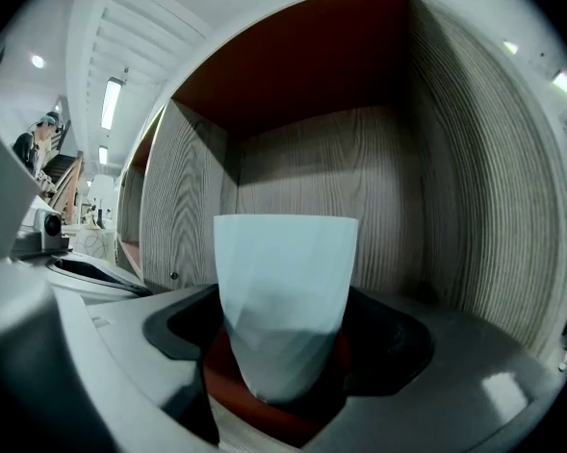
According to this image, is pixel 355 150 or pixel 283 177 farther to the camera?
pixel 283 177

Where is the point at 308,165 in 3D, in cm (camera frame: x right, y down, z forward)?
(3.1, -7.5, 17.1)

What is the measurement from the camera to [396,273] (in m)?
0.124

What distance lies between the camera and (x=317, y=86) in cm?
11.5

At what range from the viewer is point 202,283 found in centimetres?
17.3

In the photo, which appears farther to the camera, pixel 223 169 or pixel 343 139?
pixel 223 169

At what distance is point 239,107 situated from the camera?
0.480ft

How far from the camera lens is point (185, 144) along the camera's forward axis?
14.2cm

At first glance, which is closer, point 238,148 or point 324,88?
point 324,88

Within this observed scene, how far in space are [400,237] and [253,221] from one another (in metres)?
0.148

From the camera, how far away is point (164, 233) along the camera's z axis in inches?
5.14

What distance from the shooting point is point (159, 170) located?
0.120m

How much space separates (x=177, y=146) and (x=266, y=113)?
121 millimetres

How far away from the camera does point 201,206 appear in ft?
0.565

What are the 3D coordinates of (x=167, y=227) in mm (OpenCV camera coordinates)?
(-127, 3, 134)

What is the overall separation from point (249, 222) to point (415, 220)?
0.157m

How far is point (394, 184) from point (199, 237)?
0.234 m

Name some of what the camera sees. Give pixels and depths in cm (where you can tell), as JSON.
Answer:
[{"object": "red compartment floor", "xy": [261, 417]}, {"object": "cup", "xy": [286, 298], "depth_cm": 5.2}]
